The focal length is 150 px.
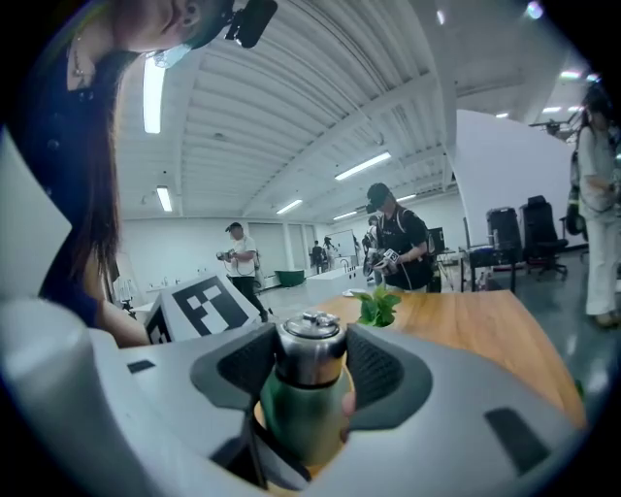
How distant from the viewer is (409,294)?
0.813 m

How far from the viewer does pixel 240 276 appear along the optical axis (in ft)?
6.596

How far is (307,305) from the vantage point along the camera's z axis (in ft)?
10.328

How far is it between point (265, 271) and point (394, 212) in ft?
14.276

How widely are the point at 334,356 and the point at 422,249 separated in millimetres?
1010

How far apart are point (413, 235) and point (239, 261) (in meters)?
2.035

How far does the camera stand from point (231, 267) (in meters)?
1.988

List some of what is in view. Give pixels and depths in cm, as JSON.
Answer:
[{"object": "lid", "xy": [311, 352], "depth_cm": 6.9}]

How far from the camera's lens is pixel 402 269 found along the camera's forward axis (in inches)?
36.50

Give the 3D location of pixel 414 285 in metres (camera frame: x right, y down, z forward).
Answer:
(0.737, 0.265, 0.904)

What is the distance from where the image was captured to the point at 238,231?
77.63 inches

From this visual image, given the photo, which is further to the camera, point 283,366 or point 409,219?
point 409,219

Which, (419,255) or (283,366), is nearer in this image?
(283,366)

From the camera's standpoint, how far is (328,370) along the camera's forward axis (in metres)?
0.070

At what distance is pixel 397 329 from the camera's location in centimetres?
50.3

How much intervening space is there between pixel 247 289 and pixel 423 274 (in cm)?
217.9

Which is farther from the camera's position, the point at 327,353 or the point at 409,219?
the point at 409,219

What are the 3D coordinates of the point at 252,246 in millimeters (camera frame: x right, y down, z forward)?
(-867, -40, 2072)
